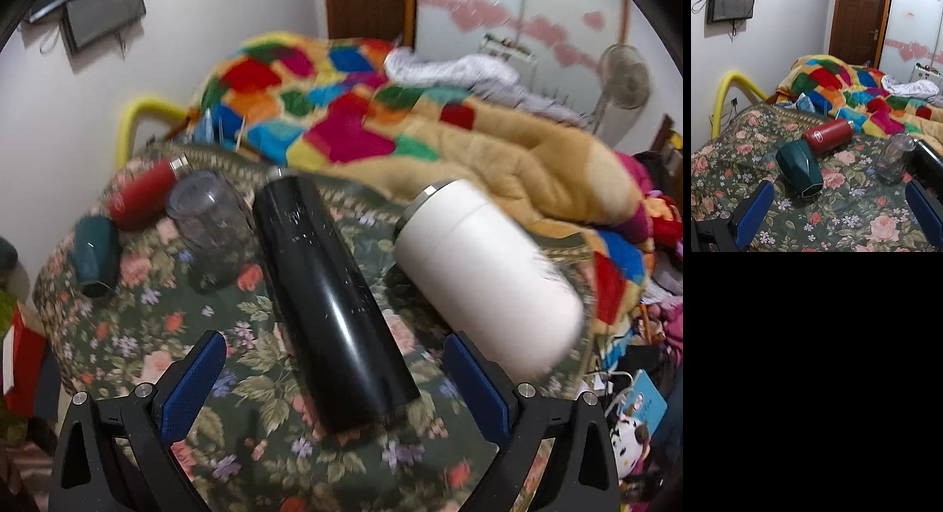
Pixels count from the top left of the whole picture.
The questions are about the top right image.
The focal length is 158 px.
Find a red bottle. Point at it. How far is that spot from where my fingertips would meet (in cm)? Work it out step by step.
Where the fingertips would meet: at (839, 178), depth ≈ 13.1 cm
Red bottle: at (828, 136), depth ≈ 32.8 cm
Ahead = object depth − fingertip depth = 32.8 − 13.1 = 19.7 cm
Right of the fingertips ≈ -2.4 cm
Down from the fingertips ≈ -3.7 cm
Straight-line distance = √(ahead² + right² + down²) = √(19.7² + (-2.4)² + (-3.7)²) = 20.2 cm
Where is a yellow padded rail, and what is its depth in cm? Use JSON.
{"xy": [724, 95], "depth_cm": 91.3}
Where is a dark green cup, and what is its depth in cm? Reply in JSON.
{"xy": [800, 170], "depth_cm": 24.1}
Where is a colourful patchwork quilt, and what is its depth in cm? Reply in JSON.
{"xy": [865, 95], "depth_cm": 82.2}
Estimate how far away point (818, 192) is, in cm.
26.4
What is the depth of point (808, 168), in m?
0.248
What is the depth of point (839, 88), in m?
0.741
